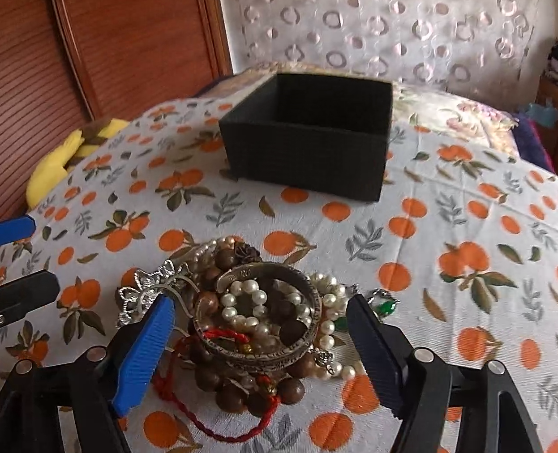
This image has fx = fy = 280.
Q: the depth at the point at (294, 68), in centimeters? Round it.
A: roughly 122 cm
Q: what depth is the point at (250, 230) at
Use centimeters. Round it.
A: roughly 20 cm
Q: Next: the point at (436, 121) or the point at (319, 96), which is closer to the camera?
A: the point at (319, 96)
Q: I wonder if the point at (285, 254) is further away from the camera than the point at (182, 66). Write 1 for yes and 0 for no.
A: 0
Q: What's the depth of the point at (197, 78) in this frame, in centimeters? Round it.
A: roughly 112 cm
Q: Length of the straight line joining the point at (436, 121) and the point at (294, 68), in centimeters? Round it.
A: roughly 75 cm
